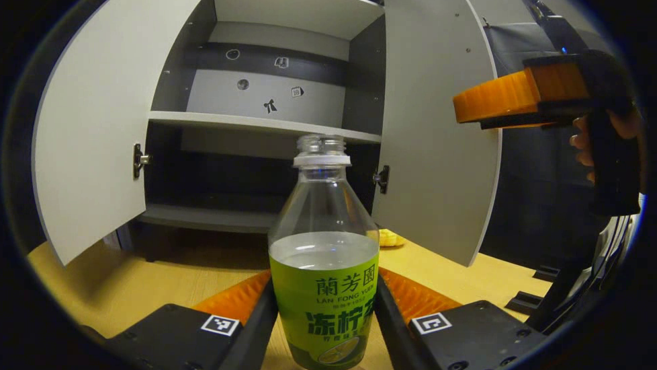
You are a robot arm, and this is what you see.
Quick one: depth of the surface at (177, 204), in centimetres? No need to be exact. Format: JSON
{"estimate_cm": 39}
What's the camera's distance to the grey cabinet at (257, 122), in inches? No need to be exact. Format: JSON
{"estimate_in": 13}
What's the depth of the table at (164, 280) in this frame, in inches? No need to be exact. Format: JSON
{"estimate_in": 11}
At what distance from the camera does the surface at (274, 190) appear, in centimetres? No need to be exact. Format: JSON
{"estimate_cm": 63}
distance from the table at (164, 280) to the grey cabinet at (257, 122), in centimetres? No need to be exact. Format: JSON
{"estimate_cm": 39}
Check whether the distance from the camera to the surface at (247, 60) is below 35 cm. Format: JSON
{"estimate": false}
